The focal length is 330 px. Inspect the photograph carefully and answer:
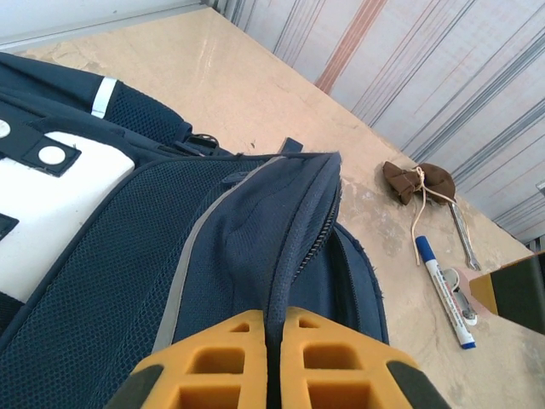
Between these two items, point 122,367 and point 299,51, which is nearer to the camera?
point 122,367

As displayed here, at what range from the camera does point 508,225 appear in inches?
23.73

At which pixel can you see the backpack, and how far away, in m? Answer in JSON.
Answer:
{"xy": [213, 221], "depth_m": 0.162}

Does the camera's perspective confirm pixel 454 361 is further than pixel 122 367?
Yes

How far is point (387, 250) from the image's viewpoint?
40.1cm

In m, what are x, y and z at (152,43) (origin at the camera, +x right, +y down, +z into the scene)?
(-0.162, -0.221, 0.456)

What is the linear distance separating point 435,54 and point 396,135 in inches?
5.70

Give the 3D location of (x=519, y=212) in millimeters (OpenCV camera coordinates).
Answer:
(440, 14, 580)

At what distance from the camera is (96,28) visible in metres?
0.432

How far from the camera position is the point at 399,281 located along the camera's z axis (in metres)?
0.379

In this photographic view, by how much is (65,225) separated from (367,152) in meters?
0.421

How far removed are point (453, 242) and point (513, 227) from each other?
0.232m

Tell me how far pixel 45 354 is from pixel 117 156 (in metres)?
0.122

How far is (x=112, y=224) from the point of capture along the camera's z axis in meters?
0.192

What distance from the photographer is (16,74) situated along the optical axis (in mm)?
253

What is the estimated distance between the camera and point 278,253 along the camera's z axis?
8.6cm

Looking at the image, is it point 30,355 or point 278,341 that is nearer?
point 278,341

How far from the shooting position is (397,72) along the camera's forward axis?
1.792ft
